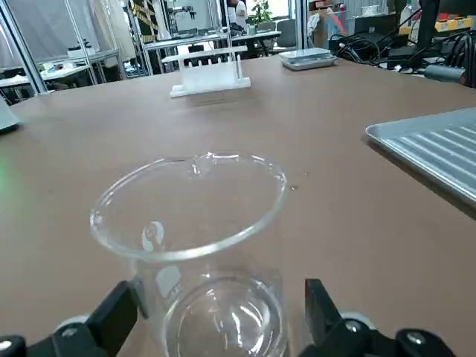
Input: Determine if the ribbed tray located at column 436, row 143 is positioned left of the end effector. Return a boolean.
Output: False
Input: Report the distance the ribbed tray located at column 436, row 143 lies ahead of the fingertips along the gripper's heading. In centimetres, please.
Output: 19.1cm.
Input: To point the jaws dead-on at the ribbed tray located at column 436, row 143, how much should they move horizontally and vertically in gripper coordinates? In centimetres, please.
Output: 24.1cm right; 7.6cm up.
